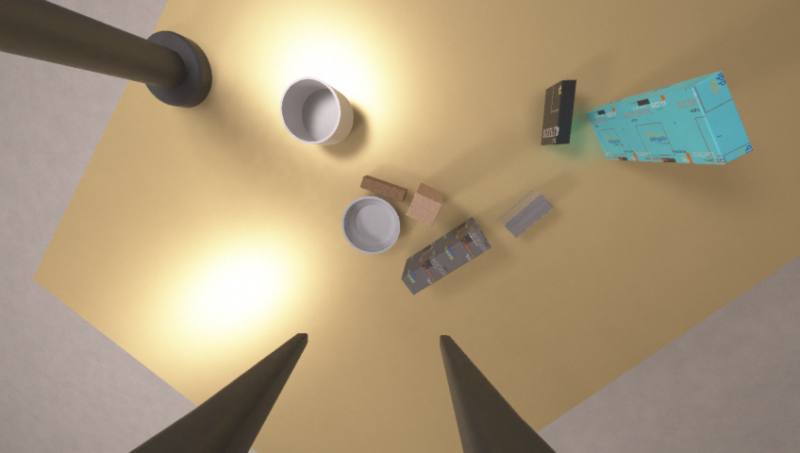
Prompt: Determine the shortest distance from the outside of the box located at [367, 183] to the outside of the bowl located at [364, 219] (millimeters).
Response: 5

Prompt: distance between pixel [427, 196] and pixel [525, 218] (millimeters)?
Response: 134

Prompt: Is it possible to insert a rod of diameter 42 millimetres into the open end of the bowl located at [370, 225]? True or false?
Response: true

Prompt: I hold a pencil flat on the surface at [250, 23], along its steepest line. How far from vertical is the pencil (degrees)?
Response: 90

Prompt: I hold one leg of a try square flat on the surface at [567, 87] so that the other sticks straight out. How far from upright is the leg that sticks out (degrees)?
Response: 1

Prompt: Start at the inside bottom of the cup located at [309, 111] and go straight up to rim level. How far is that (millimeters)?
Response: 51

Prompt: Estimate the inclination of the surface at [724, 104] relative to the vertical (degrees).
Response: 90

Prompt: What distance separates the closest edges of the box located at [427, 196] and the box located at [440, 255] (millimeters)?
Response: 39

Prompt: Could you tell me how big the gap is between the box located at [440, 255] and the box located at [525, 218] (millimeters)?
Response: 26

